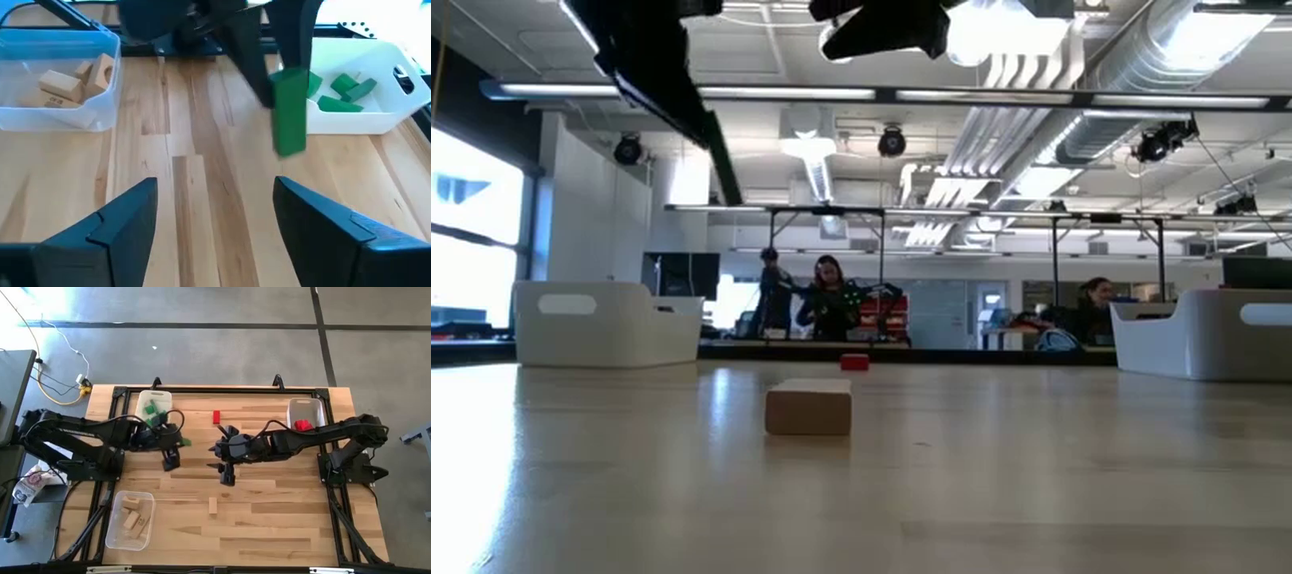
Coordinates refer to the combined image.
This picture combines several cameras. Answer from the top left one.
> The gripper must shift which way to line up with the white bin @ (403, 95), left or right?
right
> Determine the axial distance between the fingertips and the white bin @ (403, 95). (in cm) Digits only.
32.0
